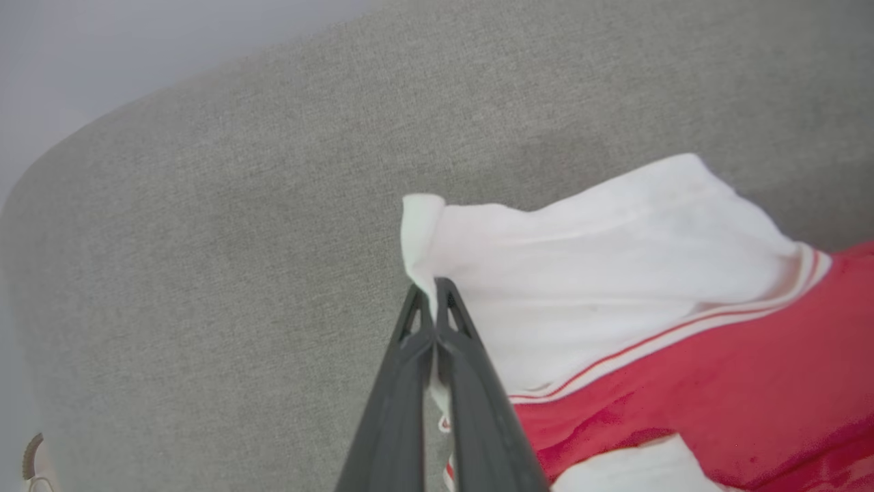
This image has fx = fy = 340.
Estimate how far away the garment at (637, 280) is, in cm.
17.7
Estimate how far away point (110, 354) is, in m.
0.217
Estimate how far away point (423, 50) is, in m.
0.200
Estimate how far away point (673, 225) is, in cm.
15.8
